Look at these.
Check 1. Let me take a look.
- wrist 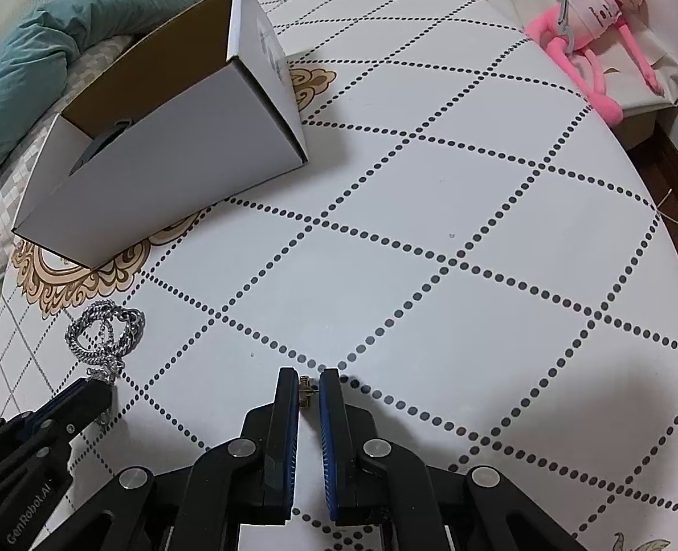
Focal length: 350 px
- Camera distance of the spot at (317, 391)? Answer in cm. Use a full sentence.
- Seen from the camera, the spot at (317, 391) lies at a depth of 13.2 centimetres.
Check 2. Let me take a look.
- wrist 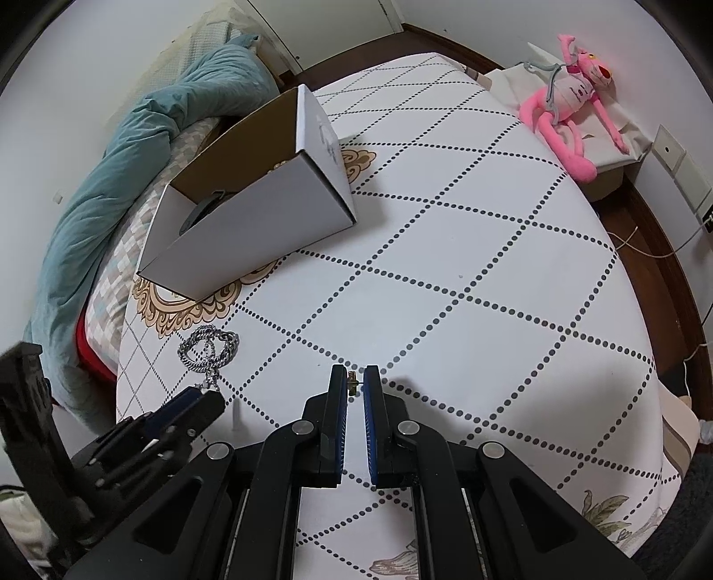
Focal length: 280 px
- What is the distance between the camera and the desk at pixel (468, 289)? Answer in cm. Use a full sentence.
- Along the camera's viewing axis, the desk at pixel (468, 289) is 14.1 centimetres out.
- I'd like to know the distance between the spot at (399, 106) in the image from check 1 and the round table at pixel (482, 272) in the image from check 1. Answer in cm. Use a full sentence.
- The spot at (399, 106) in the image from check 1 and the round table at pixel (482, 272) in the image from check 1 are 10.0 centimetres apart.
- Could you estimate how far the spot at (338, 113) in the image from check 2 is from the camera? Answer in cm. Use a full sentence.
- From the lens, the spot at (338, 113) in the image from check 2 is about 25.7 centimetres away.
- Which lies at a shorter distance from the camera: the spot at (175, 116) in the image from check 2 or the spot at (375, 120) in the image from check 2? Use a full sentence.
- Of the spot at (375, 120) in the image from check 2 and the spot at (175, 116) in the image from check 2, the one nearer the lens is the spot at (375, 120) in the image from check 2.
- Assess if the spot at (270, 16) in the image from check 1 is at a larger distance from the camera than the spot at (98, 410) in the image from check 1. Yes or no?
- yes
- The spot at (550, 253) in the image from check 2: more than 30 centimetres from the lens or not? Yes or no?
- no
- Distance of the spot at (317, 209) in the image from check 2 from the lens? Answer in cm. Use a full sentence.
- The depth of the spot at (317, 209) in the image from check 2 is 16.7 centimetres.
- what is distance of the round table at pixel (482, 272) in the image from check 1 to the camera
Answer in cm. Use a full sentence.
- The camera depth at the round table at pixel (482, 272) in the image from check 1 is 12.8 centimetres.
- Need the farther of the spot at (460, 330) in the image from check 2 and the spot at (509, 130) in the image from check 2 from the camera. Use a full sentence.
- Between the spot at (460, 330) in the image from check 2 and the spot at (509, 130) in the image from check 2, the object deeper in the scene is the spot at (509, 130) in the image from check 2.
